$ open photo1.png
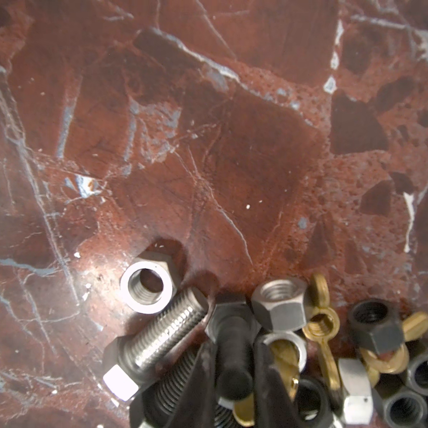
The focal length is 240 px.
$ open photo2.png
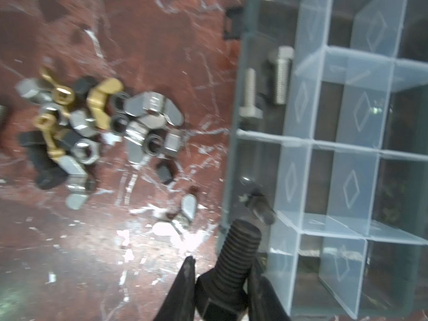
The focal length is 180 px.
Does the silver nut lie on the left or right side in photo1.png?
right
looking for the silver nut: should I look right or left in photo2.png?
left
